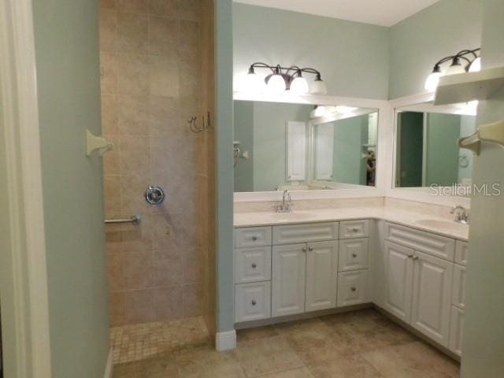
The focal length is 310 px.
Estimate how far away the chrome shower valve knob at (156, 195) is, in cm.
247.3
